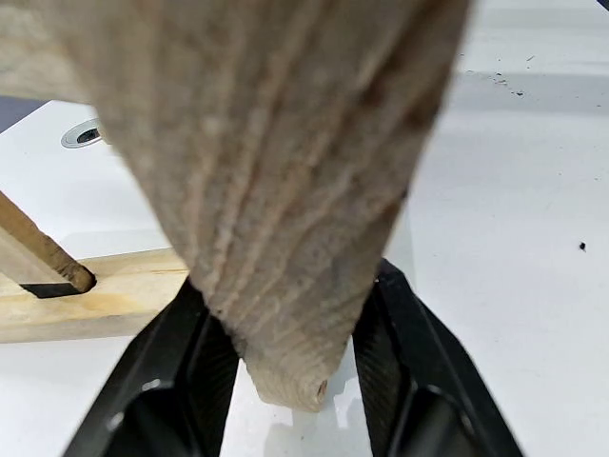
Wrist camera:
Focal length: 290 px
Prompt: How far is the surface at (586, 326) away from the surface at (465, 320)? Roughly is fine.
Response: About 5 cm.

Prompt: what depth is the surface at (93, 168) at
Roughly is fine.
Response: Looks like 27 cm.

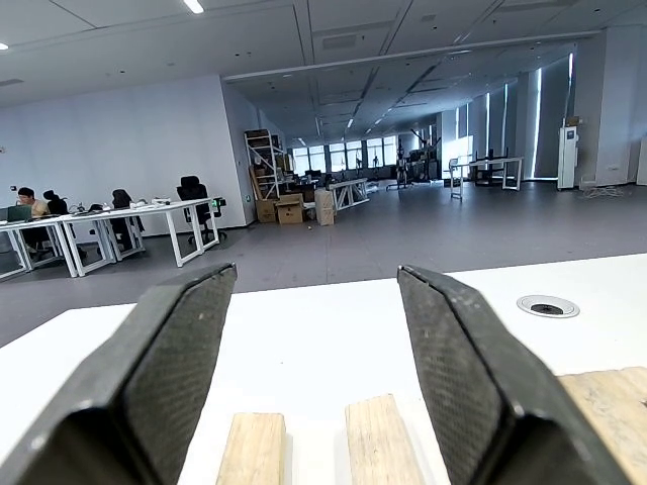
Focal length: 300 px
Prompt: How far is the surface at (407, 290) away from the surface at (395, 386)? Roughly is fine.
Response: About 20 cm.

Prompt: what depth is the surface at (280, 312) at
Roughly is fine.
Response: Looks like 41 cm.

